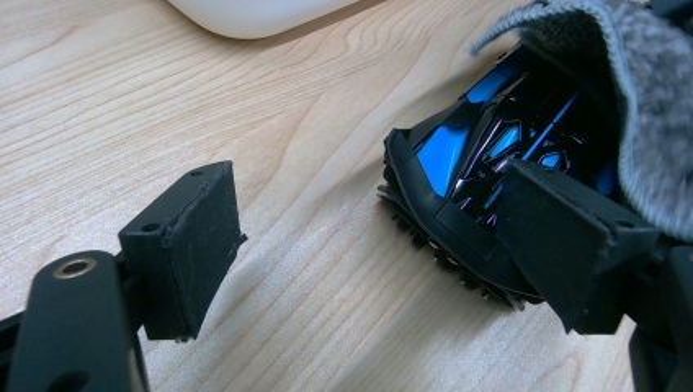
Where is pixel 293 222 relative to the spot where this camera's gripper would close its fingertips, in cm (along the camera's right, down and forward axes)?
(-2.3, 1.4, 1.4)

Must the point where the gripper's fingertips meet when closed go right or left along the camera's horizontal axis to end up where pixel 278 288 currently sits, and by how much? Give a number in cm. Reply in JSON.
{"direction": "left", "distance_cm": 2.6}

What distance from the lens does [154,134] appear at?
0.132m

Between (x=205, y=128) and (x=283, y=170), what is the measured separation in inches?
1.42

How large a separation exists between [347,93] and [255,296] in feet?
0.319

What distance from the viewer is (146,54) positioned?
154 mm

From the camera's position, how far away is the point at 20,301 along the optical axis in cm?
9.6

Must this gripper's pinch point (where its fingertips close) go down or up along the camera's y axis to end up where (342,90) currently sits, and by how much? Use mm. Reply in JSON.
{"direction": "up", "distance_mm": 43}

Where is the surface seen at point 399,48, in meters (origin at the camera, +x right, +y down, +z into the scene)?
(0.028, -0.078, 0.185)

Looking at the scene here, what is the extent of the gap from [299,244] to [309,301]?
0.019 m

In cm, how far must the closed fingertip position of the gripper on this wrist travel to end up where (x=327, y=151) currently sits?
3.8

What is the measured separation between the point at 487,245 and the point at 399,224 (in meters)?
0.037

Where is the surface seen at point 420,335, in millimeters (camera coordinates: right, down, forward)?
(23, 43, 108)

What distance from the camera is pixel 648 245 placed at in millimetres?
66

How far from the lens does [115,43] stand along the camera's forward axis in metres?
0.155

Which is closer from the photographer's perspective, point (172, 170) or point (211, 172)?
point (211, 172)

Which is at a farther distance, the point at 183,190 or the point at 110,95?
the point at 110,95

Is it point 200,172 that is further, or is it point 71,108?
point 71,108

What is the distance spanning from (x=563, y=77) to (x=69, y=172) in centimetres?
17.5

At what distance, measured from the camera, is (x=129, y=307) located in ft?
0.217

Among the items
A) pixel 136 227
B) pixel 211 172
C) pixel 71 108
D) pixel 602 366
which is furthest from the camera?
pixel 71 108

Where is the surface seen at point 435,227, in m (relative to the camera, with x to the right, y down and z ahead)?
(0.025, 0.009, 0.098)

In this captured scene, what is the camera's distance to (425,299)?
115 mm

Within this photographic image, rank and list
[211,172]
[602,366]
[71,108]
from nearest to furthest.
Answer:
[211,172] → [602,366] → [71,108]

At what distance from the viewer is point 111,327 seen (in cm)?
5.3

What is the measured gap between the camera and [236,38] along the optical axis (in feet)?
0.554

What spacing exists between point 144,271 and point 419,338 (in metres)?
0.078
